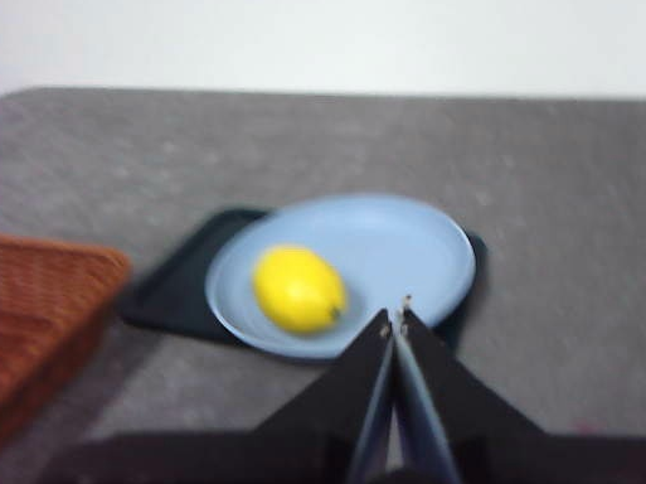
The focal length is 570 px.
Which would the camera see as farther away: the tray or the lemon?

The tray.

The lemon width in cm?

7.0 centimetres.

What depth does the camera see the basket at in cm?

44.5 centimetres.

